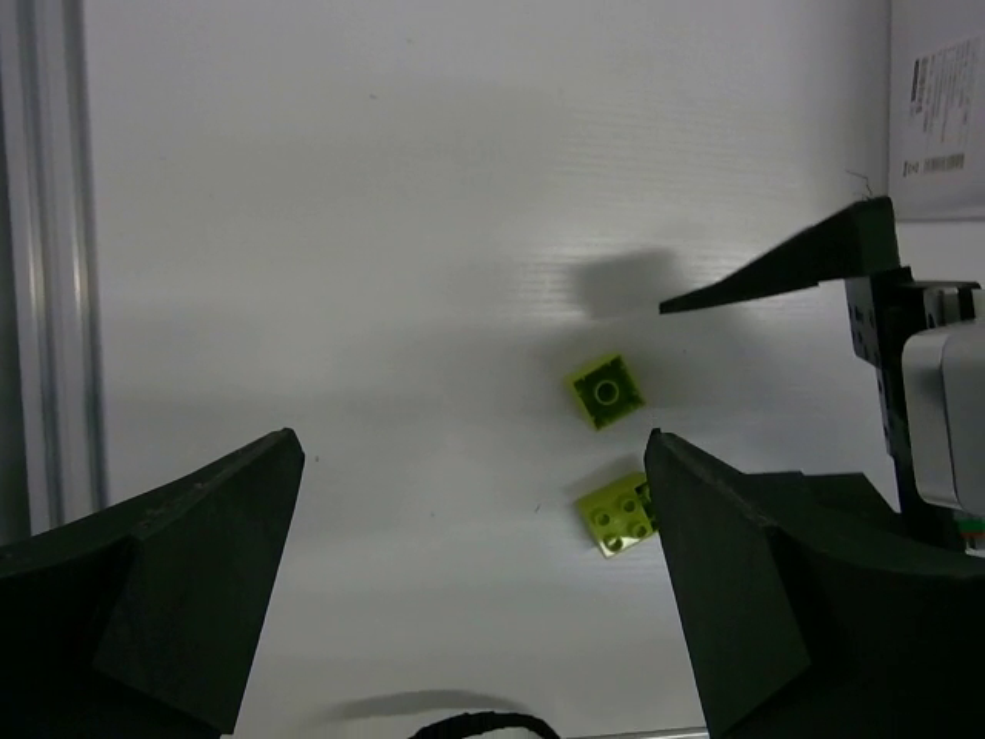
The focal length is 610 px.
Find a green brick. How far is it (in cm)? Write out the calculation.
Pixel: (607, 393)
Endpoints: (590, 363), (619, 418)
Span in pixels = √((619 - 590)² + (418 - 363)²) = 62 px
Actual span ≈ 3.5 cm
Distance from the camera = focal length · actual span / span in pixels = 610 · 3.5 / 62 = 34.4 cm
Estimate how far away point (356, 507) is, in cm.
33.3
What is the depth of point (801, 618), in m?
0.08
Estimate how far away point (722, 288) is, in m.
0.25
